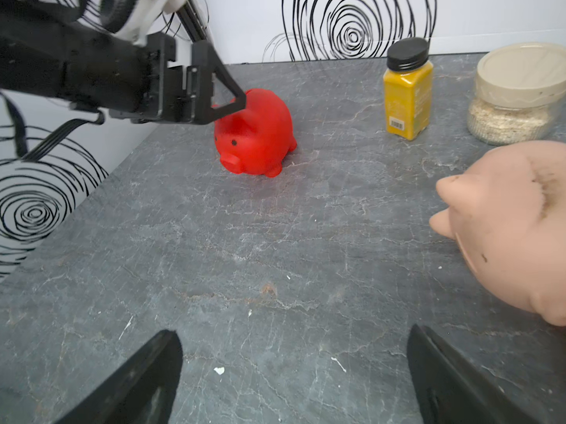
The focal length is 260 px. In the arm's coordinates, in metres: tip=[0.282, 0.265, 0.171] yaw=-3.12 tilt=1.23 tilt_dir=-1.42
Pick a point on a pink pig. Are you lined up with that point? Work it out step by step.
Pink pig: pixel (565, 240)
Where the gripper would land if lowered vertically: (360, 400)
Error right in the picture ≈ 0.136 m
Error up in the picture ≈ 0.056 m
Picture right, in the arm's axes = (cos(yaw), sin(yaw)) = (cos(-3.12), sin(-3.12)) = (-1.000, -0.022)
Picture up, in the arm's axes = (-sin(yaw), cos(yaw)) = (0.022, -1.000)
Move = error right × picture right + error up × picture up = 0.136 × (-1.000, -0.022) + 0.056 × (0.022, -1.000) = (-0.135, -0.059) m
New position = tip + move = (0.282, 0.265) + (-0.135, -0.059) = (0.147, 0.206) m
Distance to move = √((-0.135)² + (-0.059)²) = 0.147 m
Lined up (within 0.02 m)? 0.147 ≥ 0.02, so no
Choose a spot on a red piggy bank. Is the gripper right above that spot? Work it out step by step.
Red piggy bank: pixel (253, 136)
Where the gripper would land if lowered vertically: (360, 400)
Error right in the picture ≈ -0.082 m
Error up in the picture ≈ 0.243 m
Picture right, in the arm's axes = (cos(yaw), sin(yaw)) = (cos(-3.12), sin(-3.12)) = (-1.000, -0.022)
Picture up, in the arm's axes = (-sin(yaw), cos(yaw)) = (0.022, -1.000)
Move = error right × picture right + error up × picture up = -0.082 × (-1.000, -0.022) + 0.243 × (0.022, -1.000) = (0.087, -0.241) m
New position = tip + move = (0.282, 0.265) + (0.087, -0.241) = (0.369, 0.024) m
Distance to move = √(0.087² + (-0.241)²) = 0.256 m
Lined up (within 0.02 m)? 0.256 ≥ 0.02, so no
